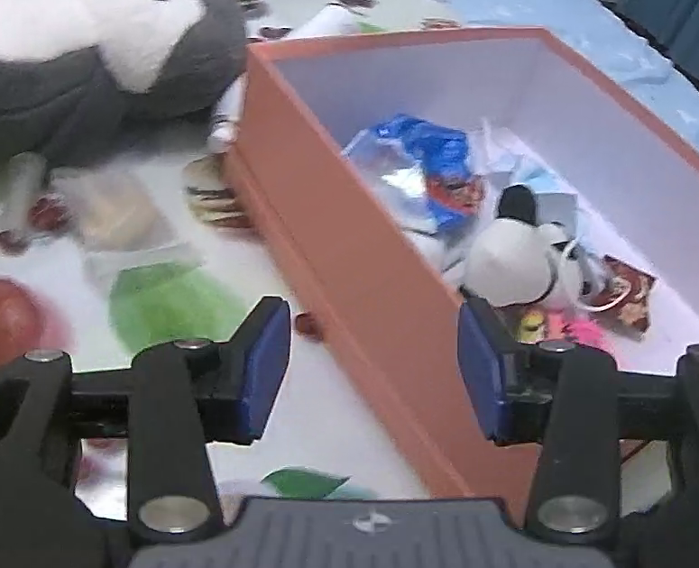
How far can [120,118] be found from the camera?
1.572 feet

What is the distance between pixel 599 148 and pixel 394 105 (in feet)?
0.631

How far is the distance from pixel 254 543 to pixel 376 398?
346 millimetres

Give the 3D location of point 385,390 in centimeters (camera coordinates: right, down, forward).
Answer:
(2.0, 6.3, 39.2)

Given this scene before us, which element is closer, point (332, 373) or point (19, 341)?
point (19, 341)

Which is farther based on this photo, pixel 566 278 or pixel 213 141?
pixel 213 141

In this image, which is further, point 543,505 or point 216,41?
point 216,41

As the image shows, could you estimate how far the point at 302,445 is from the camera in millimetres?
387

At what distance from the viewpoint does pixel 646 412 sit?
0.323 feet

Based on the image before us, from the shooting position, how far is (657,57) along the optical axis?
0.943 m

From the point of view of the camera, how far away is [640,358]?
1.606 ft

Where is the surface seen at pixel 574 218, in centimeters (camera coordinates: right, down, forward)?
(16.3, -4.4, 47.2)

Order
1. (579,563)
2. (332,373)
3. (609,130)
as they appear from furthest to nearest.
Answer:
(609,130) → (332,373) → (579,563)

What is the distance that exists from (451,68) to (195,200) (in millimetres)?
249

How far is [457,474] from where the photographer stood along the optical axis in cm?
35.6

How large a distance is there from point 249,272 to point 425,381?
0.537 ft

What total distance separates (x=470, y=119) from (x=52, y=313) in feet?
1.380

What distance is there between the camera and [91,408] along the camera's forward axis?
3.82 inches

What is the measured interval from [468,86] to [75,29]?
34.7 centimetres

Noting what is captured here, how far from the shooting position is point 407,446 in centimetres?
39.0

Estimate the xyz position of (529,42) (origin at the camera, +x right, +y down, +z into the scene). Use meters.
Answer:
(0.170, -0.223, 0.590)

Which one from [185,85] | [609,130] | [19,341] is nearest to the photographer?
[19,341]

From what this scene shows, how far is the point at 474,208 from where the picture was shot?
52.9 cm
